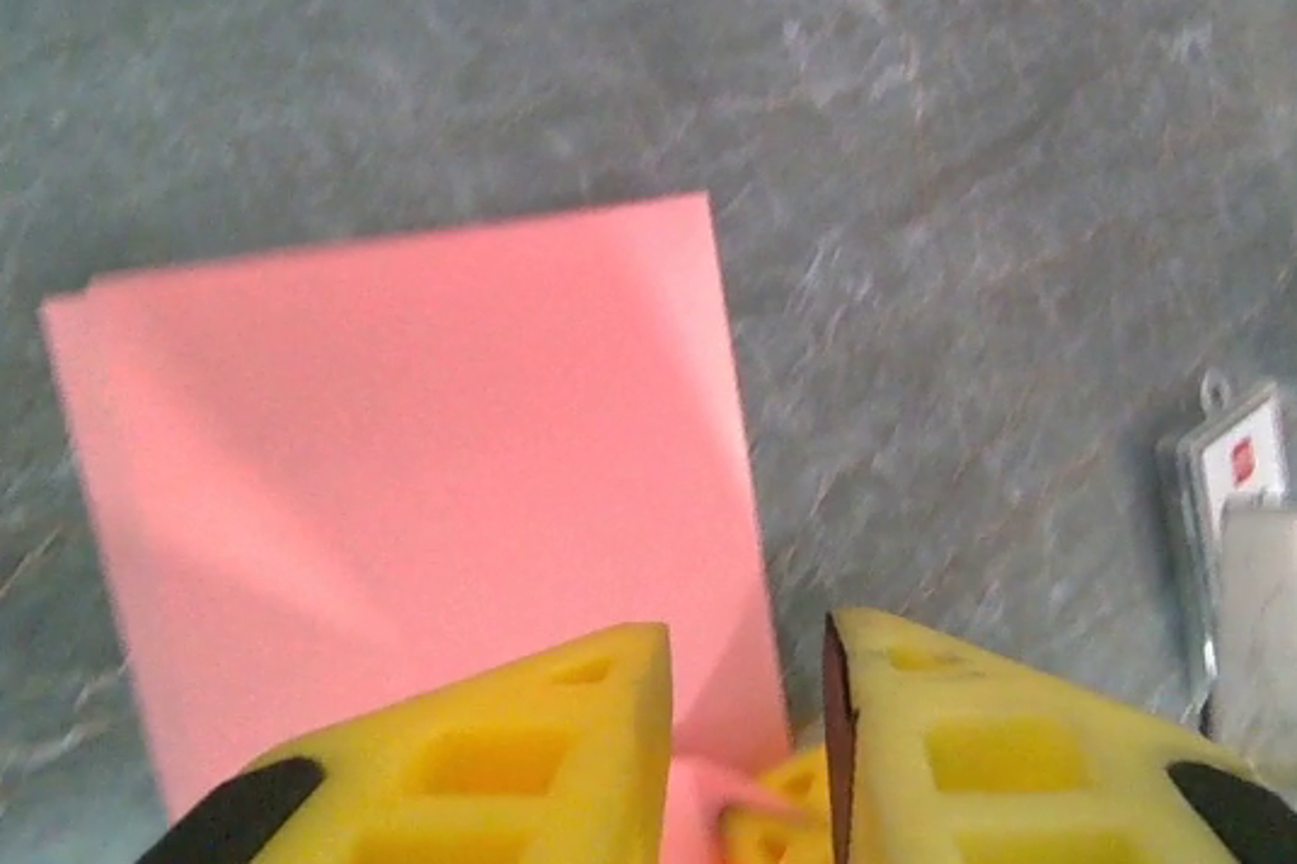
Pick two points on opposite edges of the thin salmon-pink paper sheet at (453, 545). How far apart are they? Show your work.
Actual size: about 10.3 cm
Endpoints: (112, 593), (754, 503)
Size in the image = sqrt((754 - 112)^2 + (593 - 503)^2) = 648 px
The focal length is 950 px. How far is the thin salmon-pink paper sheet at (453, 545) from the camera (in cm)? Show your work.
Depth = focal length * actual size / size in the image = 950 * 10.3 / 648 = 15.1 cm
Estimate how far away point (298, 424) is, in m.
0.13
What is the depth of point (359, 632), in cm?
13.8
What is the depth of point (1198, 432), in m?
0.27
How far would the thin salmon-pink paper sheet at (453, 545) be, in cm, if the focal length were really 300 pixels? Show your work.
Depth = focal length * actual size / size in the image = 300 * 10.3 / 648 = 4.8 cm
